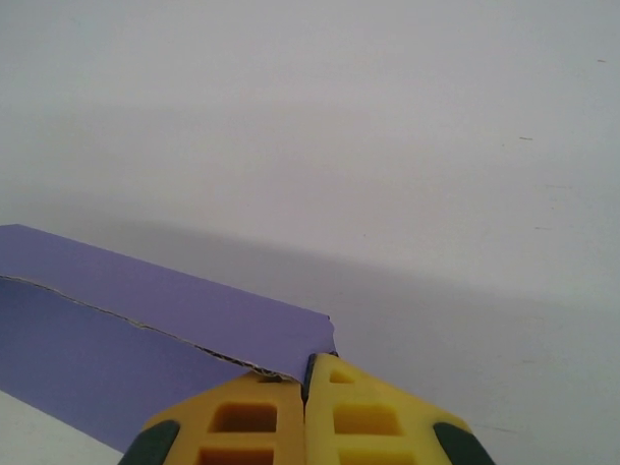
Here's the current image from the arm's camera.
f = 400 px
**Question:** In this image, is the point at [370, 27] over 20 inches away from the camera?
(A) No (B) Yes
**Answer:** (A)

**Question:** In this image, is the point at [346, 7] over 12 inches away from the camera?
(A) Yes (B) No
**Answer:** (A)

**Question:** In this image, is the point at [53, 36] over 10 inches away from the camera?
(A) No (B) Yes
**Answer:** (B)

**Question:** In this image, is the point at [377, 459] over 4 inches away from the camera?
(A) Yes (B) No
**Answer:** (B)

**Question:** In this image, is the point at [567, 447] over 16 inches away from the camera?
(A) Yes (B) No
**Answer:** (B)

